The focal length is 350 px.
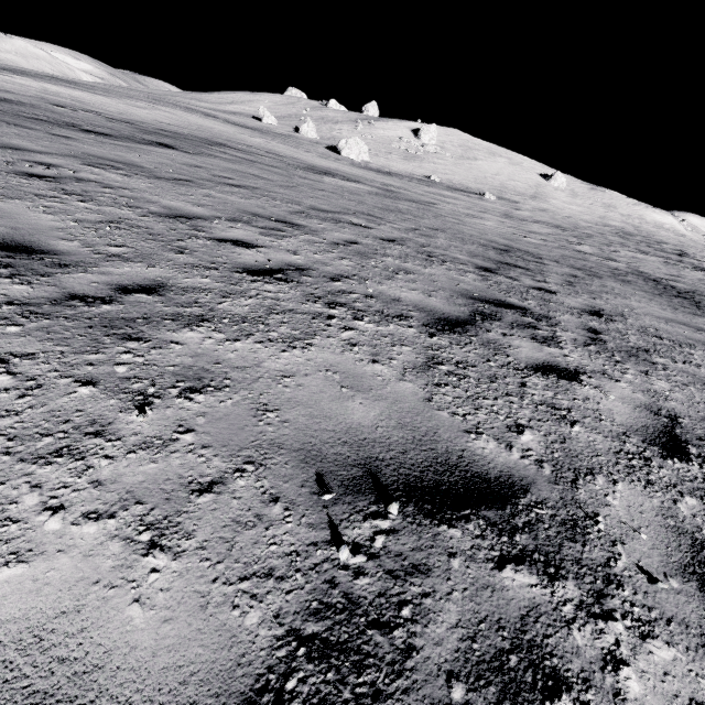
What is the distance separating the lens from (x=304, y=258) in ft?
15.9

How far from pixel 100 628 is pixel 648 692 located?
1852 millimetres

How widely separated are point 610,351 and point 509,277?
3.14 meters

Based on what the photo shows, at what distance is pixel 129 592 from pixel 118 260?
3.12m

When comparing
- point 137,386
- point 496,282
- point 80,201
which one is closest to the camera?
point 137,386

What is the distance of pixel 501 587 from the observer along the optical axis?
1.45 m

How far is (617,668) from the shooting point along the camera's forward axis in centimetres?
129

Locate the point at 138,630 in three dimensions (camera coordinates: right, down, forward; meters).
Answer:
(-0.66, 0.85, 1.08)

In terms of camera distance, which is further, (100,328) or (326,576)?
(100,328)

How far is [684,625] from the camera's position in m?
1.50

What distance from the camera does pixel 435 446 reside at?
2113 millimetres

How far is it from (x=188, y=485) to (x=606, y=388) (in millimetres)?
3801

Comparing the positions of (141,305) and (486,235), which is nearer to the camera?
(141,305)

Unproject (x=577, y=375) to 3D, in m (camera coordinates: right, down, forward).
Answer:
(2.31, 0.23, 3.62)

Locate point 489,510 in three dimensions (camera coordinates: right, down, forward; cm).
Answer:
(70, 80, 179)

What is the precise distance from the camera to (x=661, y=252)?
30.4m

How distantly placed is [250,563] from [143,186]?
22.5ft

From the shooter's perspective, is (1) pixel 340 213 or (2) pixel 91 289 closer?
(2) pixel 91 289

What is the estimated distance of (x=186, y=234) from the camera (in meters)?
4.52

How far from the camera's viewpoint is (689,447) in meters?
2.87

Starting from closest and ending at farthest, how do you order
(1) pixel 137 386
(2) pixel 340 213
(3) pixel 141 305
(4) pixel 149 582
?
(4) pixel 149 582, (1) pixel 137 386, (3) pixel 141 305, (2) pixel 340 213

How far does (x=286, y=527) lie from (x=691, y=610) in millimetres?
1836

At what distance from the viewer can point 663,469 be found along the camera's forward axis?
2.50 meters
